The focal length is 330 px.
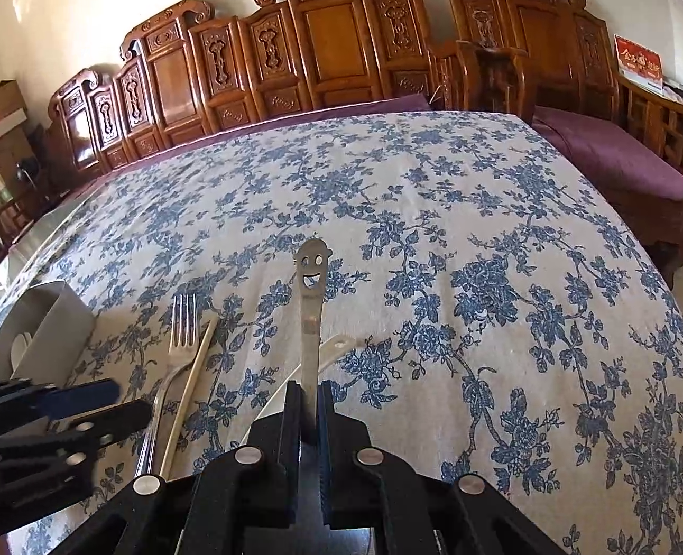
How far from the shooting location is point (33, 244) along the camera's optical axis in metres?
0.54

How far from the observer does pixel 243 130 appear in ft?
3.57

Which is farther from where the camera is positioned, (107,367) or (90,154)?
(90,154)

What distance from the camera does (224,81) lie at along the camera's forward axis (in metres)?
1.09

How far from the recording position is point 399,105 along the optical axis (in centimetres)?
95.9

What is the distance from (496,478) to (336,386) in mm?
102

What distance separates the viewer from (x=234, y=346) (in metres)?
0.21

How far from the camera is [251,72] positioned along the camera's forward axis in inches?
41.73

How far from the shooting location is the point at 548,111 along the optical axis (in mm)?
828

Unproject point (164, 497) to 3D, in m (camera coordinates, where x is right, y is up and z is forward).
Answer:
(-0.041, -0.051, 0.055)

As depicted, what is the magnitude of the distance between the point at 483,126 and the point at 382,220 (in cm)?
32.9

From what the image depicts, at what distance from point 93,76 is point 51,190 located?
729 mm

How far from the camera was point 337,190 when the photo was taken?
1.130 ft

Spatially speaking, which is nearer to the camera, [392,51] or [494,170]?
[494,170]

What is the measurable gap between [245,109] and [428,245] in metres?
1.19

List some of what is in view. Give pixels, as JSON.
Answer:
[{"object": "smiley spoon", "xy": [311, 293]}]

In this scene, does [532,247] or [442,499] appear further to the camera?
[532,247]

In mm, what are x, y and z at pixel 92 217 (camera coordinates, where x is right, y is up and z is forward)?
(-479, 134, 495)
